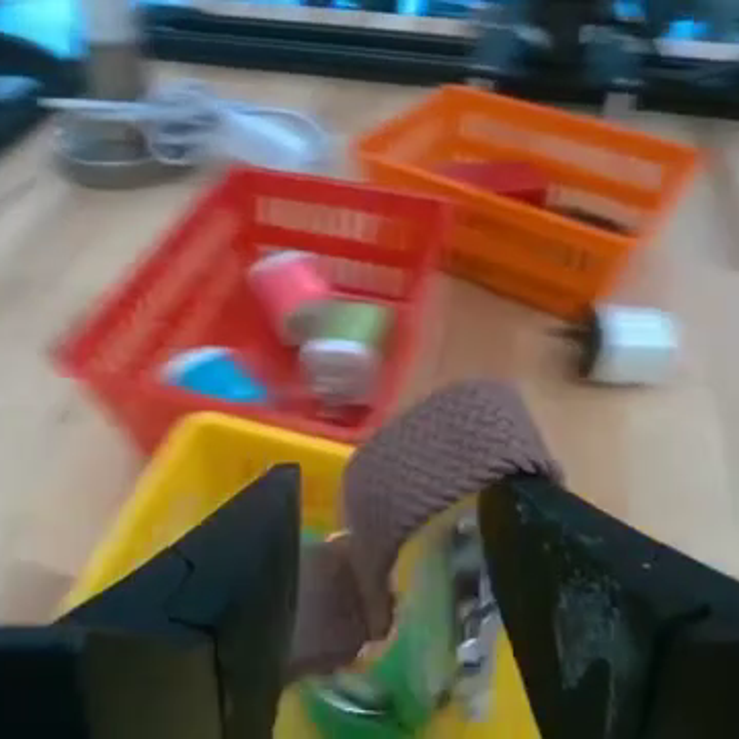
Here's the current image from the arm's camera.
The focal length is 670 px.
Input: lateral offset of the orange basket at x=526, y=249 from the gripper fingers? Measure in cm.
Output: 7.7 cm right.
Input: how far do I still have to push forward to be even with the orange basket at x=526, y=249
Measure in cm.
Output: 21.3 cm.
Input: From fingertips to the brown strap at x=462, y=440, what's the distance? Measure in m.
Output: 0.015 m.
